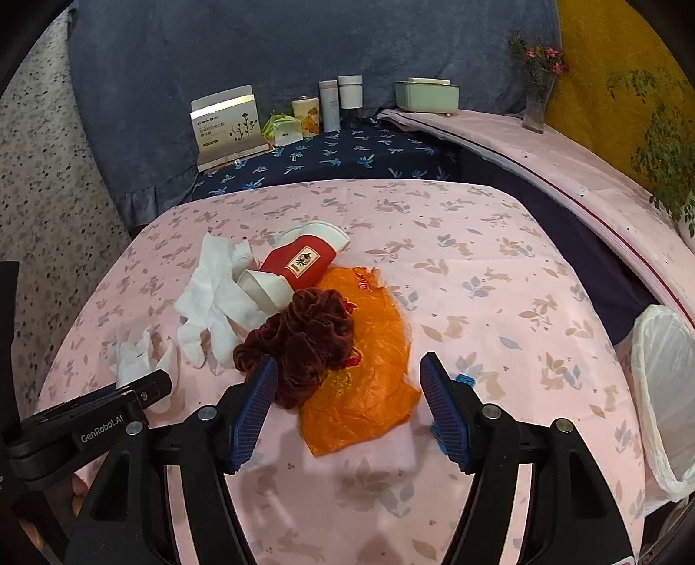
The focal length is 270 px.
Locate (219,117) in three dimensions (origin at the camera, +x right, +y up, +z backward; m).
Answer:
(-0.398, 0.535, -0.625)

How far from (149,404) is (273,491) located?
0.312 feet

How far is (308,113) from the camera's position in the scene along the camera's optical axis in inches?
27.59

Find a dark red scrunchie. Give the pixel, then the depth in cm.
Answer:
(304, 339), 15.7 cm

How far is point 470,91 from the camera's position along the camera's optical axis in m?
0.775

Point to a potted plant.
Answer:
(669,161)

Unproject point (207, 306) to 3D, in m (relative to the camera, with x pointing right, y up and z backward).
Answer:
(-0.125, -0.012, -0.215)

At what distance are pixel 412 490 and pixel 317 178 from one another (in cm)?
57.1

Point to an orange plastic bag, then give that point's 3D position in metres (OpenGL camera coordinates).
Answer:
(365,370), at (0.010, -0.046, -0.156)

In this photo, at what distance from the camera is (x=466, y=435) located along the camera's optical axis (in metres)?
0.068

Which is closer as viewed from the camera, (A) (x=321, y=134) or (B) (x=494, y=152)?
(B) (x=494, y=152)

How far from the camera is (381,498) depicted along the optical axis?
0.121 metres

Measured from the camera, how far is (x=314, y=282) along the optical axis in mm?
209

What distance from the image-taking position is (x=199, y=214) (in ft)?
1.281

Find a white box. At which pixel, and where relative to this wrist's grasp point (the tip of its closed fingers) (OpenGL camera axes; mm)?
(228, 126), offset (-375, 549, -530)

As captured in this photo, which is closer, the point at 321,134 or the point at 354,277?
the point at 354,277

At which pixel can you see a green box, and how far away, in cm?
[426,96], 64.9 cm

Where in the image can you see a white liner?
[665, 391]

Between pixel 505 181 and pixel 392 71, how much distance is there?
0.565m

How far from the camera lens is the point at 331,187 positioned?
38.2 cm

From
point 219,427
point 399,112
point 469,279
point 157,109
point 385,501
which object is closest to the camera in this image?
point 219,427

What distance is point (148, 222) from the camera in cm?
69.3

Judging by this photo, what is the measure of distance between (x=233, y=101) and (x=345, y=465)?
0.917m
